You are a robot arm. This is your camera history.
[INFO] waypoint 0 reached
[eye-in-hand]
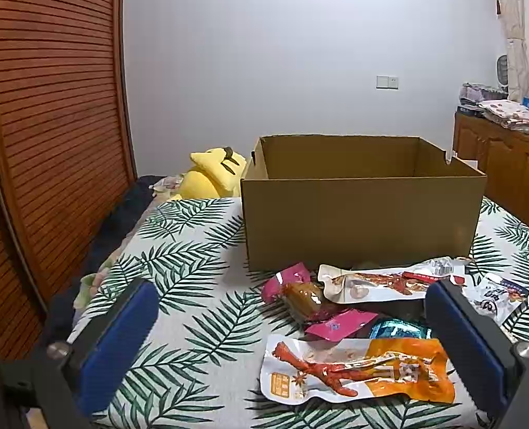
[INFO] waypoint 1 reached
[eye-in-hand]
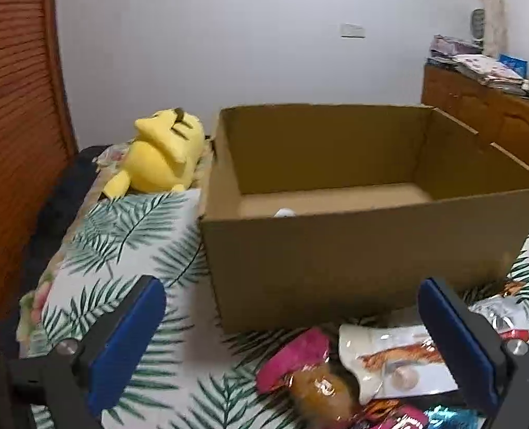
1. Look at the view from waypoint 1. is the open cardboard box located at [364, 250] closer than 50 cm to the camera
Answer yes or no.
Yes.
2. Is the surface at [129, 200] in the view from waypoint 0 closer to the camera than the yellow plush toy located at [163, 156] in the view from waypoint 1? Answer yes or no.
No.
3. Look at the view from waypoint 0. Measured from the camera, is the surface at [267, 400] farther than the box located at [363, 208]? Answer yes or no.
No.
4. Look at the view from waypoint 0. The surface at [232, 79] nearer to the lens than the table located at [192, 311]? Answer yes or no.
No.
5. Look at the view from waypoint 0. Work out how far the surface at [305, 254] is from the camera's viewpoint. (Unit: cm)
38.7 cm.
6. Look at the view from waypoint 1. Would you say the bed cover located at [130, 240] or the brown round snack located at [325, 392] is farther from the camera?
The bed cover.
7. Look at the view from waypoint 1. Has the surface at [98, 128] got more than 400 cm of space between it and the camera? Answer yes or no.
No.
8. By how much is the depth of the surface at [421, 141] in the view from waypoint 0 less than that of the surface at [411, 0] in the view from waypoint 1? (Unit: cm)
112.5 cm.
